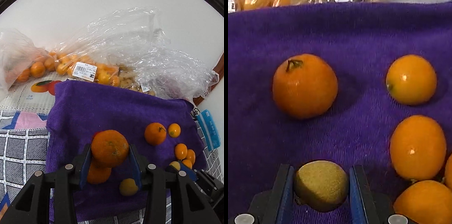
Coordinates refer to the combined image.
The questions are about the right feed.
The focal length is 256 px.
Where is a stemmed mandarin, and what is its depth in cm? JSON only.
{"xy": [305, 85], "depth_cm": 15.6}
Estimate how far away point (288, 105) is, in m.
0.162
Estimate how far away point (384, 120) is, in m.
0.166
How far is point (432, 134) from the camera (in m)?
0.123
